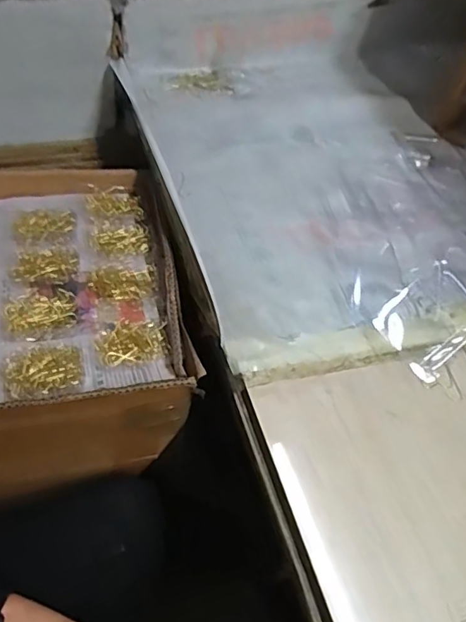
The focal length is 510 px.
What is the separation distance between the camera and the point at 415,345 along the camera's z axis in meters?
0.50

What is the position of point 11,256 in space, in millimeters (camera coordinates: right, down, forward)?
(-239, -58, 523)

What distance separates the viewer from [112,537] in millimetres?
594

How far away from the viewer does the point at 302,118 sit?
0.69 meters

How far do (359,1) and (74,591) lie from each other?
84.7cm

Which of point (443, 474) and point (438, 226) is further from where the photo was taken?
point (438, 226)

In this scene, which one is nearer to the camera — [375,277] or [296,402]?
[296,402]

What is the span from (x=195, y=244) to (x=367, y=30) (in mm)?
463

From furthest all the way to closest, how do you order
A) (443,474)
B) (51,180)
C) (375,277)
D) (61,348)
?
(51,180) > (375,277) > (61,348) > (443,474)

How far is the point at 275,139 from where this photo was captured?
654mm

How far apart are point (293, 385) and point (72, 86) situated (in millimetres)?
516

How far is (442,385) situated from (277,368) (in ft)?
0.47

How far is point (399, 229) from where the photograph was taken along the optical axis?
571mm

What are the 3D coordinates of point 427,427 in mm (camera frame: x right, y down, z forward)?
(159, 98, 441)

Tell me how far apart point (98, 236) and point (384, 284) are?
30.6 centimetres

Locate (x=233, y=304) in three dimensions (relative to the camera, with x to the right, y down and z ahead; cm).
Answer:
(-0.1, -0.4, 48.4)

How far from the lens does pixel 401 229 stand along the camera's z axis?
57.1 centimetres

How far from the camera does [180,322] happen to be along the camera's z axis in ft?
1.60

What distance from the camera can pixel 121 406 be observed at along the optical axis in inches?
17.35

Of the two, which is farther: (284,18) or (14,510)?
(284,18)

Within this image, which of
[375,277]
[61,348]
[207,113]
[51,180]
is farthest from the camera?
[207,113]

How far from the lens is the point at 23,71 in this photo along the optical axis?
2.134ft

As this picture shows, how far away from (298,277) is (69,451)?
0.29 meters
